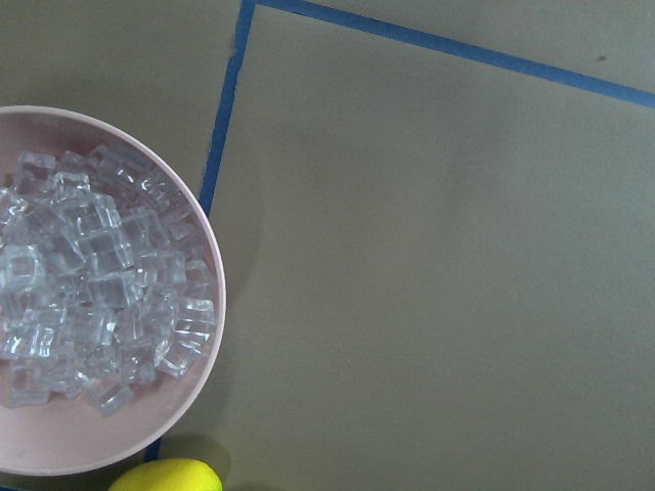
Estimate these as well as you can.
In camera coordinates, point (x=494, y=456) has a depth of 0.377 m.
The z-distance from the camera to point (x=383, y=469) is 0.373 m.
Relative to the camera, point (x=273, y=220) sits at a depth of 0.351 m.
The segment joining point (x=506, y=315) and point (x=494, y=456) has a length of 0.115 m.
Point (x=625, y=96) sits 0.354 m from the camera.
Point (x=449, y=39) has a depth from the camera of 0.344 m.
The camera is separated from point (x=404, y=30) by 0.342 m.
